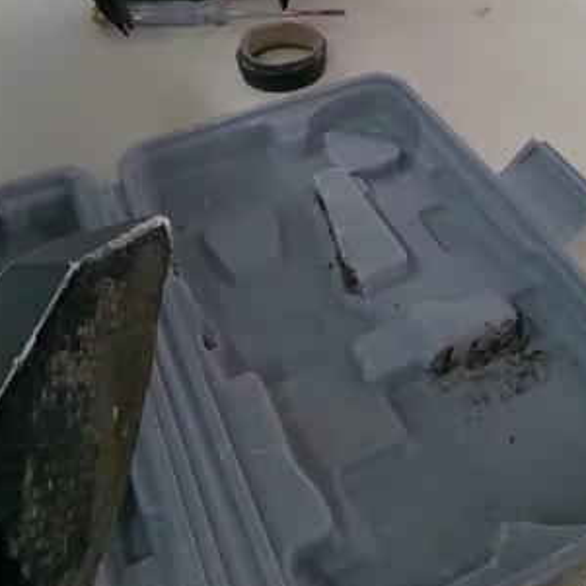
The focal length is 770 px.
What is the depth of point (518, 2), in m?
0.42
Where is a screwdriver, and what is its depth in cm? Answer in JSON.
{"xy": [146, 10], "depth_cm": 39.4}
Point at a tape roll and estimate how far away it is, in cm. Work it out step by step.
Pixel: (267, 76)
Edges: (236, 57), (326, 57)
Size in the image = 326 - 236 = 90 px
Real size ≈ 4.2 cm
Distance = focal length · real size / size in the image = 770 · 4.2 / 90 = 35.9 cm
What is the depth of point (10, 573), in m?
0.06
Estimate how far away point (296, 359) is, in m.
0.23
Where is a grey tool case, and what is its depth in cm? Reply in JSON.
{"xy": [409, 419], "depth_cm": 21.5}
